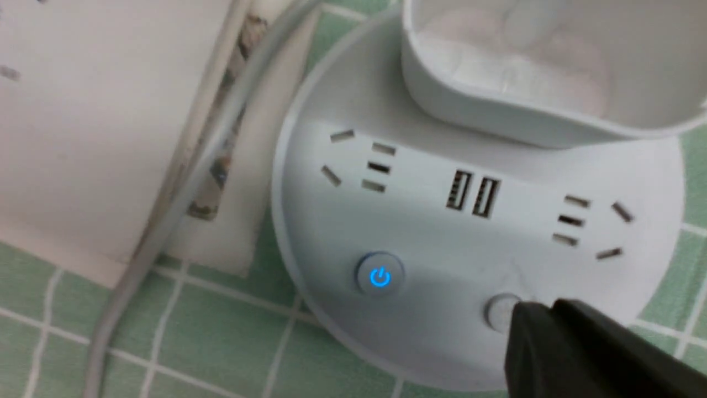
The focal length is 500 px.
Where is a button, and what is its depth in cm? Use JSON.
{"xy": [379, 272], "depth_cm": 16.5}
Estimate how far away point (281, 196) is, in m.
0.17
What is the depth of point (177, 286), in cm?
20.2
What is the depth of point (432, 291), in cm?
16.6
